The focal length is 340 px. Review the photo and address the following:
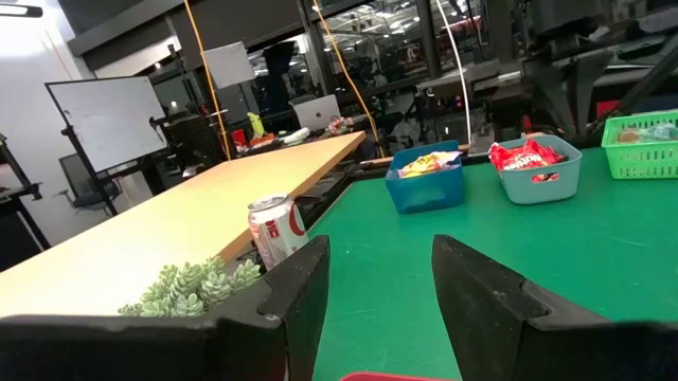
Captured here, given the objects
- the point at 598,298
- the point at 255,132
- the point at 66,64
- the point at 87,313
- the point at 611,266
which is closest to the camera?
the point at 598,298

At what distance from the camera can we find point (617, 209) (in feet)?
1.388

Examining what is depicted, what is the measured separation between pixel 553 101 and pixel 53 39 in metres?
4.027

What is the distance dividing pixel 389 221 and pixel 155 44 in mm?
3066

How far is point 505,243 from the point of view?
0.423 m

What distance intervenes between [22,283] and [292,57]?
254.6cm

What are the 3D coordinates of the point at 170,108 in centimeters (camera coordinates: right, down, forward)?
(-130.4, -64.8, 258.4)

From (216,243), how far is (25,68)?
3.435 m

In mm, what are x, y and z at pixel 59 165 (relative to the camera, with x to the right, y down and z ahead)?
(-2287, -229, 2748)

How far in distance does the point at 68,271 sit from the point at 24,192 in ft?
7.454

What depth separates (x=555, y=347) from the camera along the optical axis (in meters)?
0.050

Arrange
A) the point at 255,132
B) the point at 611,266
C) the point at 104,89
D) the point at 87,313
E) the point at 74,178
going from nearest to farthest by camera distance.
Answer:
the point at 611,266, the point at 87,313, the point at 104,89, the point at 255,132, the point at 74,178

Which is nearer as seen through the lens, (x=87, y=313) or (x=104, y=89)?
(x=87, y=313)

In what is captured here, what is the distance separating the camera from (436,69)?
116.9 cm

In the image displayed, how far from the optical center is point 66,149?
299.2cm

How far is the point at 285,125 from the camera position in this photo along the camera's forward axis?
3.008m

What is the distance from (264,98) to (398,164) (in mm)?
2587

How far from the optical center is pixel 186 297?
246 mm

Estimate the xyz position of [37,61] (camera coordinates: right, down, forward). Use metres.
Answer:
(-2.587, -1.122, 2.885)

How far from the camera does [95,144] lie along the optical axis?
184.8 cm

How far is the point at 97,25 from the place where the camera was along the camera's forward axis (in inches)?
112.79

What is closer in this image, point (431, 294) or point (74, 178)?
point (431, 294)

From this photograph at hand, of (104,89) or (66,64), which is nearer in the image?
(104,89)
